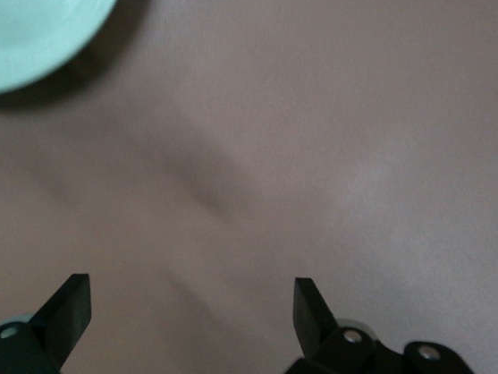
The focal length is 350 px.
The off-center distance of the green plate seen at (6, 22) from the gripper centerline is 12 cm left.
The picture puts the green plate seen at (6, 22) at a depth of 21 cm.
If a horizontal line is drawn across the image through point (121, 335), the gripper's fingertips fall above it.
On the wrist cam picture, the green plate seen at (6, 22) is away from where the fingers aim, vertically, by 14 cm up.
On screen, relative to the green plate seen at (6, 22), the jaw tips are lower.
